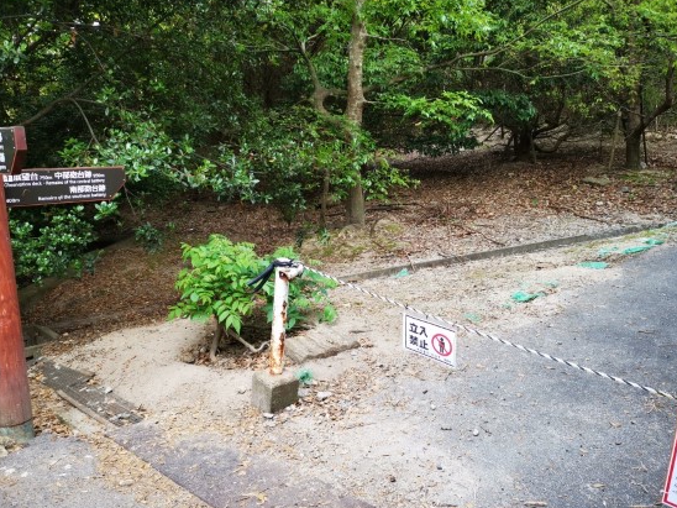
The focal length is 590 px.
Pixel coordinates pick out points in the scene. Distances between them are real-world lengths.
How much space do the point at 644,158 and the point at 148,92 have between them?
13.7m

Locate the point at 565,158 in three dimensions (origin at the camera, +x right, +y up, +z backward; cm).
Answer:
(653, 274, -1692)

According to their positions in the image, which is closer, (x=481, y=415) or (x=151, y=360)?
(x=481, y=415)

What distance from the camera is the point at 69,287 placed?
429 inches

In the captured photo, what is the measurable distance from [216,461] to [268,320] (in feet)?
6.44

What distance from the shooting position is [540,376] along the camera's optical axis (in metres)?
4.80

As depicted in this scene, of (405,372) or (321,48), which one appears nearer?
(405,372)

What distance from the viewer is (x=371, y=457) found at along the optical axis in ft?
12.5

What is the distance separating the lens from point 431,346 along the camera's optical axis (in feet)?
12.6

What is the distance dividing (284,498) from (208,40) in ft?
18.3

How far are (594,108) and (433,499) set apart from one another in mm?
14140

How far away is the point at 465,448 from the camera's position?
3.84 m

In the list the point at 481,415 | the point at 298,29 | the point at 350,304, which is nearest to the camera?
the point at 481,415

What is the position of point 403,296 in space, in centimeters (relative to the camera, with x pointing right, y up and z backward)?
(83, -54, -758)

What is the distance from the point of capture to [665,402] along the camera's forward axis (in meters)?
4.22

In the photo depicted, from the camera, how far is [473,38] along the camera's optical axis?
1114 cm

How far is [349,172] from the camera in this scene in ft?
29.9

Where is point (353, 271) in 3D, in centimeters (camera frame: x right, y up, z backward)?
(25, -27, -937)

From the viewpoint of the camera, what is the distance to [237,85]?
8.18m

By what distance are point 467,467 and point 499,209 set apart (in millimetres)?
9951

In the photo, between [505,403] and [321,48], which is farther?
[321,48]

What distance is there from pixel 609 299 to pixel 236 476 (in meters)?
4.71

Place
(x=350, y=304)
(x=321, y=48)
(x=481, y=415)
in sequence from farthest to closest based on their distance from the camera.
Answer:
(x=321, y=48)
(x=350, y=304)
(x=481, y=415)
